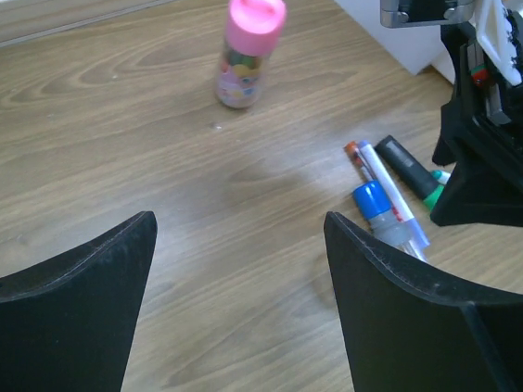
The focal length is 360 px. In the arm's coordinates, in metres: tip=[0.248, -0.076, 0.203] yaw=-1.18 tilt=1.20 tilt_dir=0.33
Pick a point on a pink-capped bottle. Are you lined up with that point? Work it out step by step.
Pink-capped bottle: pixel (252, 58)
Spot straight below the gripper: (211, 260)
Gap right in the image ≈ 0.022 m
Gap up in the image ≈ 0.147 m
Image right, in the arm's axes = (cos(yaw), sin(yaw)) = (cos(-1.18), sin(-1.18)) = (0.381, -0.925)
Image up, in the arm's axes = (-sin(yaw), cos(yaw)) = (0.925, 0.381)
Move = gap right × image right + gap up × image up = 0.022 × (0.381, -0.925) + 0.147 × (0.925, 0.381) = (0.144, 0.036) m
Goal = tip + move = (0.248, -0.076) + (0.144, 0.036) = (0.392, -0.040) m
Distance to move = √(0.144² + 0.036²) = 0.148 m
Lined up (within 0.02 m)? 0.148 ≥ 0.02, so no
